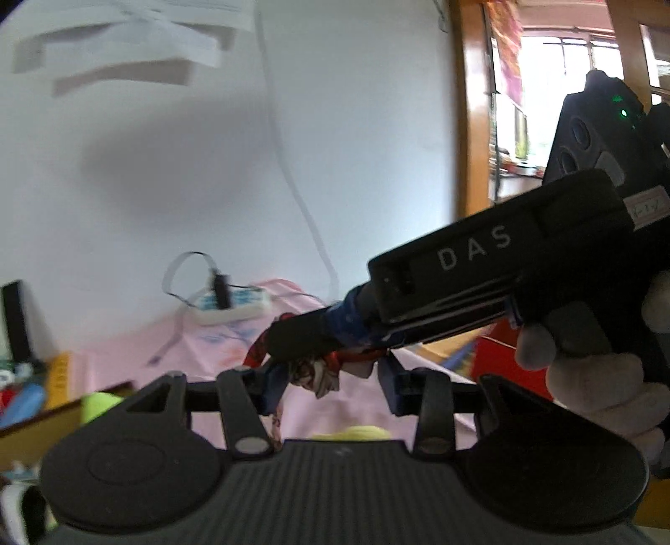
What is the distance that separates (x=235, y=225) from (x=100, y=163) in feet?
1.167

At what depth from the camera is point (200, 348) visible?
1.763 feet

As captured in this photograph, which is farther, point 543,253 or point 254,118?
point 254,118

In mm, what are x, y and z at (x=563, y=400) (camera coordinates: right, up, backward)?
(89, -50, -96)

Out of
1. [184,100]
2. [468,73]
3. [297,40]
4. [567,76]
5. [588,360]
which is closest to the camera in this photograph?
[588,360]

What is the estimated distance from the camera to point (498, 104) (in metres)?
1.285

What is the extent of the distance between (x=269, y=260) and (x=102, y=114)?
1.818ft

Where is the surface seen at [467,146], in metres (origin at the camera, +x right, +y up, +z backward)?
(0.544, 0.584, -1.216)

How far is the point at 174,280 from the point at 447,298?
2.256 ft

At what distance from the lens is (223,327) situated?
60.9 centimetres

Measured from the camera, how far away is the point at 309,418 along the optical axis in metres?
0.389

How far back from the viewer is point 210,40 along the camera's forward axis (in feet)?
1.079

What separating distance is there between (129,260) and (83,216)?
14.5 cm

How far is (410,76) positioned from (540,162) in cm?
161.9

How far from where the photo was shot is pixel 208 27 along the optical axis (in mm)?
317

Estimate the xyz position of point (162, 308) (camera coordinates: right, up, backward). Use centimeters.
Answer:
(-41.6, -7.0, -62.1)

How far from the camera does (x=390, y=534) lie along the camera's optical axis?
37 mm

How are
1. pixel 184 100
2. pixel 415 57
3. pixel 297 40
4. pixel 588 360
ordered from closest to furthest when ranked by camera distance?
pixel 588 360 < pixel 184 100 < pixel 297 40 < pixel 415 57

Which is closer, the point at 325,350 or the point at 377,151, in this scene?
the point at 325,350

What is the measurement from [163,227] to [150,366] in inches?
11.46

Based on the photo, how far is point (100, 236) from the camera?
19.11 inches

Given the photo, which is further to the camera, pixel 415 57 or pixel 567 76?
pixel 567 76

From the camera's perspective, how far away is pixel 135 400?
0.071 metres
